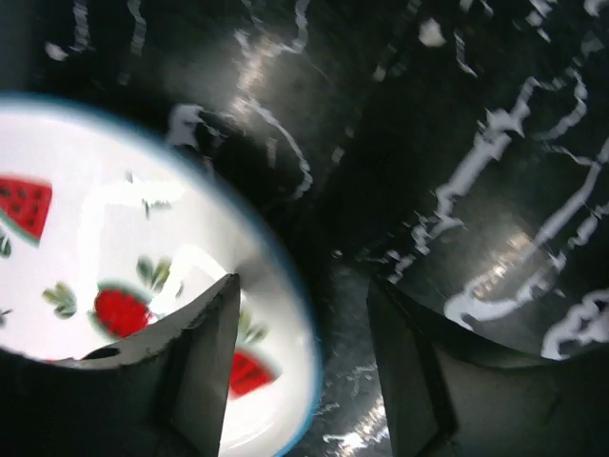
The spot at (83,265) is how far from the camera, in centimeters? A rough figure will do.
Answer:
It's about 17cm away.
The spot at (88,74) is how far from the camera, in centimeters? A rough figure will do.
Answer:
It's about 14cm away.
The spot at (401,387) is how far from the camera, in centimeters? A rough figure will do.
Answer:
It's about 10cm away.
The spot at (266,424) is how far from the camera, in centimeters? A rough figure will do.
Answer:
It's about 19cm away.
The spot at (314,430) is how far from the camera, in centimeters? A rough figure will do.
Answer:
It's about 20cm away.
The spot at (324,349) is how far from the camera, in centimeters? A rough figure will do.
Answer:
It's about 17cm away.
